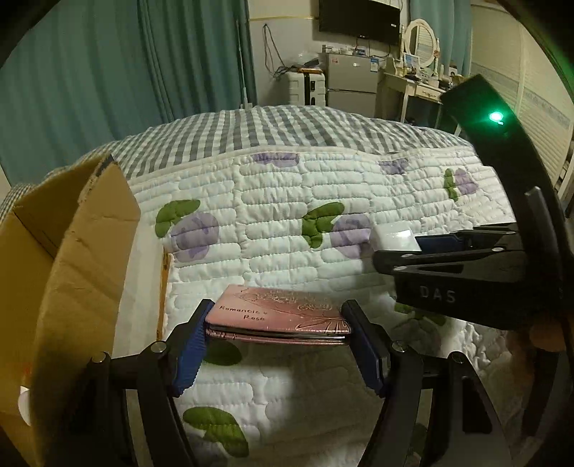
From where the picture was taken, the surface at column 367, row 286 is about 17.2cm away.
In this image, the depth of the surface at column 271, row 320 is roughly 10.2cm.
As for the surface at column 106, row 132 and the surface at column 184, row 126, the farther away is the surface at column 106, row 132.
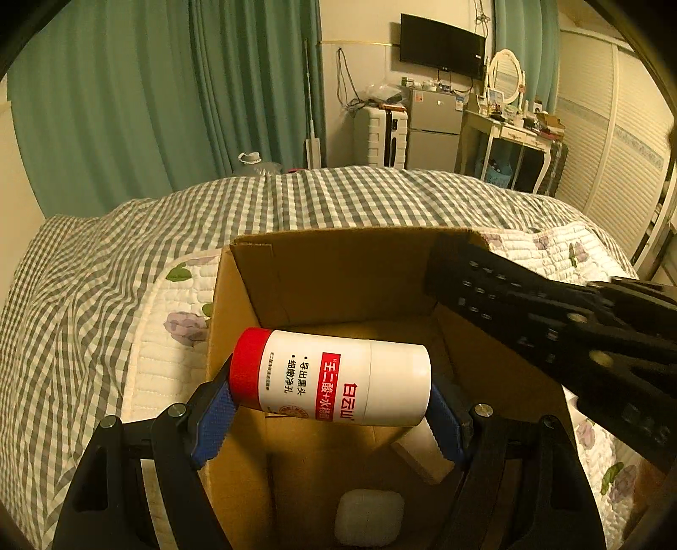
From where the picture was taken, the surface at column 125, row 258 is about 27.9cm away.
In this image, the depth of the surface at column 233, row 345 is roughly 14.7cm.
As for the surface at column 492, row 285 and the surface at column 190, row 316, the farther away is the surface at column 190, row 316.
